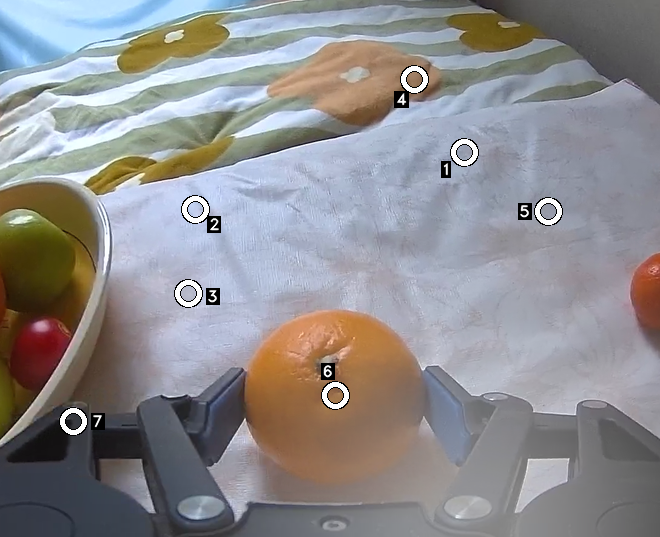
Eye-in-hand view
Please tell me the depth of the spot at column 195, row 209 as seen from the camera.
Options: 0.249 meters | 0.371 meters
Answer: 0.249 meters
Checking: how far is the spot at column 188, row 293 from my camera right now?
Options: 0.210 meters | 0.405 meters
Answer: 0.210 meters
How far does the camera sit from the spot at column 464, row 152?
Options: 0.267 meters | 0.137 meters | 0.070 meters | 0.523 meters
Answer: 0.267 meters
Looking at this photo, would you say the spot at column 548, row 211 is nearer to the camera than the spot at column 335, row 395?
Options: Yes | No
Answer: No
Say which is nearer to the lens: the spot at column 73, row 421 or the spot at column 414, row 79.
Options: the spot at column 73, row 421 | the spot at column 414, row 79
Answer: the spot at column 73, row 421
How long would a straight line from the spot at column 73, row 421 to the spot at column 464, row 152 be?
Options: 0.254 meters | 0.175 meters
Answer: 0.254 meters
